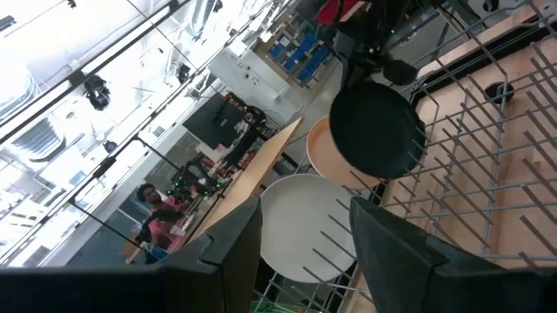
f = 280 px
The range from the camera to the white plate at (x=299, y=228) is 0.50m.
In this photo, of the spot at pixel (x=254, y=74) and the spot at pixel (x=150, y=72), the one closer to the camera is the spot at pixel (x=150, y=72).
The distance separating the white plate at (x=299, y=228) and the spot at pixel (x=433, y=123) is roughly 0.36m.
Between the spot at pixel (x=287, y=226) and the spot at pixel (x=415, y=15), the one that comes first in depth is the spot at pixel (x=287, y=226).
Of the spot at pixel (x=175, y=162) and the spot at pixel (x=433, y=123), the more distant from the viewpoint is the spot at pixel (x=175, y=162).
